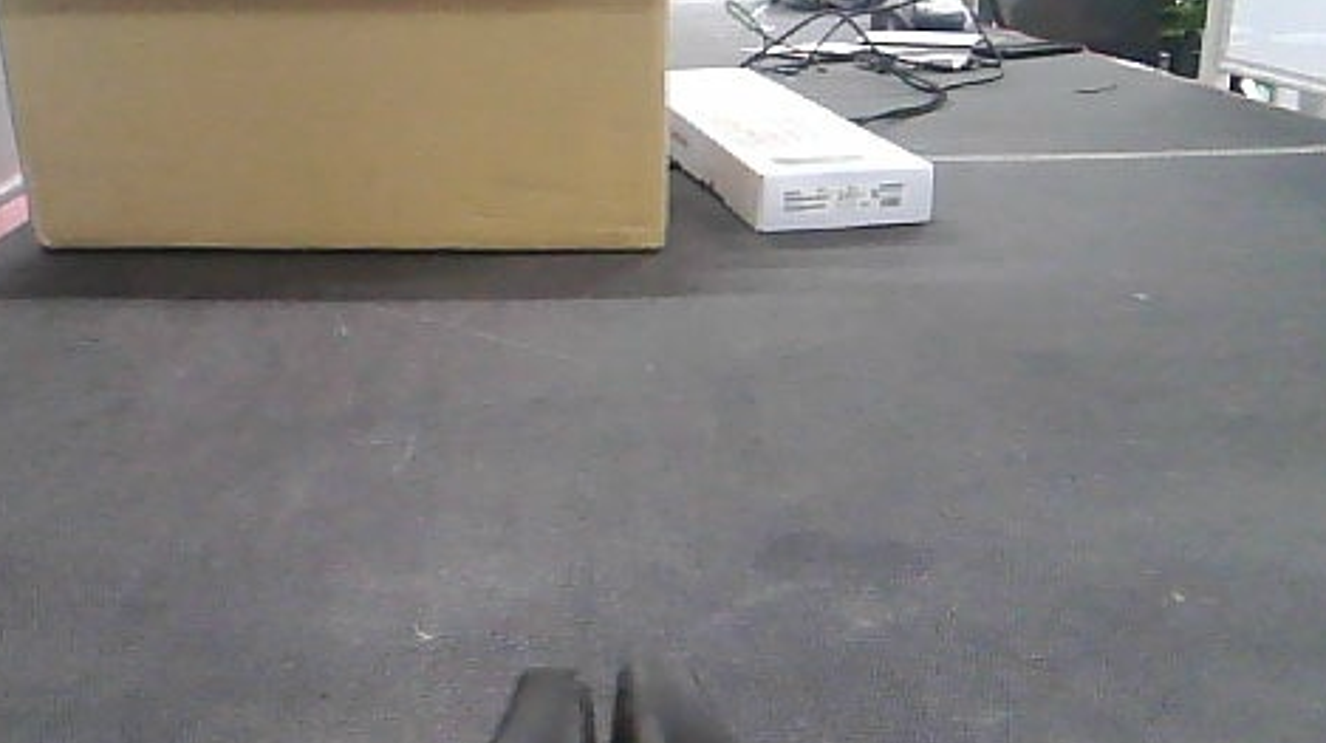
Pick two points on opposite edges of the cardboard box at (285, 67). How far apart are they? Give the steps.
True size ≈ 44.1 cm
Edge pixels: (7, 67), (663, 67)
Size in the image = 663 - 7 = 656 px
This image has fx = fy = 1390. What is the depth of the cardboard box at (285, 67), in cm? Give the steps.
Depth = focal length · true size / size in the image = 1390 · 44.1 / 656 = 93.4 cm
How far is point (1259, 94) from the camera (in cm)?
172.5
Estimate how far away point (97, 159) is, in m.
0.97
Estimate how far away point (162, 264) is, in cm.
97.3
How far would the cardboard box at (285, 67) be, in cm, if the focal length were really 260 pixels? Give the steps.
Depth = focal length · true size / size in the image = 260 · 44.1 / 656 = 17.5 cm
